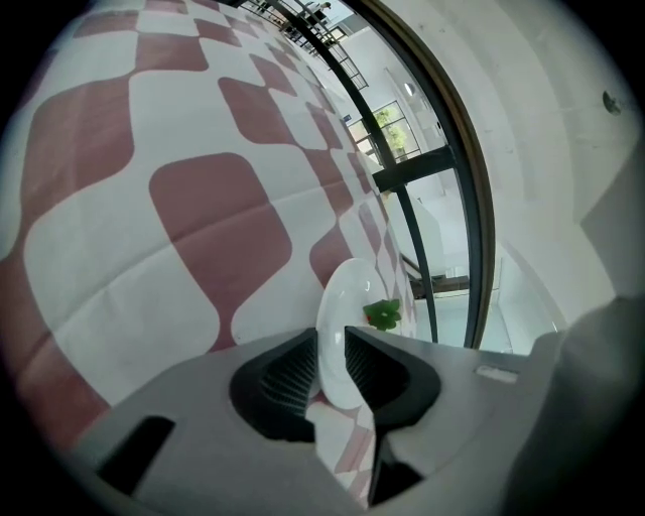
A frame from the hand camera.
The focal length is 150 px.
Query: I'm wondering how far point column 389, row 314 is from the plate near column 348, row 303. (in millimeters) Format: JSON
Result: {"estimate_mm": 50}
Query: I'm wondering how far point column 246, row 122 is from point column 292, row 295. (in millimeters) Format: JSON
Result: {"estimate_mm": 143}
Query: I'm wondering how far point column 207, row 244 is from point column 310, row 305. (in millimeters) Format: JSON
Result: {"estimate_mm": 79}
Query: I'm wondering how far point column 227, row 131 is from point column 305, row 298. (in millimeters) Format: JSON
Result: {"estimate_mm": 135}
